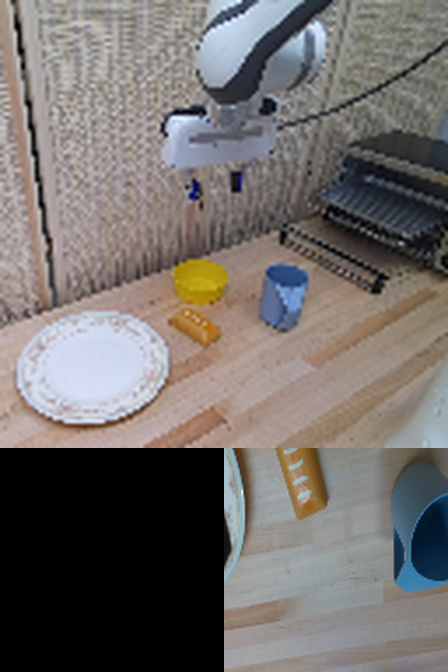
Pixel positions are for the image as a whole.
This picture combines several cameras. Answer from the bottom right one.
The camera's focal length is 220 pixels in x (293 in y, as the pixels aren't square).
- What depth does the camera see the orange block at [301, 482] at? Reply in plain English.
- The depth at the orange block at [301, 482] is 27.3 centimetres.
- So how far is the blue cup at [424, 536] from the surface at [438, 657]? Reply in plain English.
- As the crow flies, the blue cup at [424, 536] to the surface at [438, 657] is 21.3 centimetres.
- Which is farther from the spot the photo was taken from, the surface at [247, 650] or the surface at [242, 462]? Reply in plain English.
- Of the two, the surface at [247, 650] and the surface at [242, 462], the farther is the surface at [247, 650].
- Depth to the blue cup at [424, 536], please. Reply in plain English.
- The estimated depth of the blue cup at [424, 536] from the camera is 29.9 centimetres.
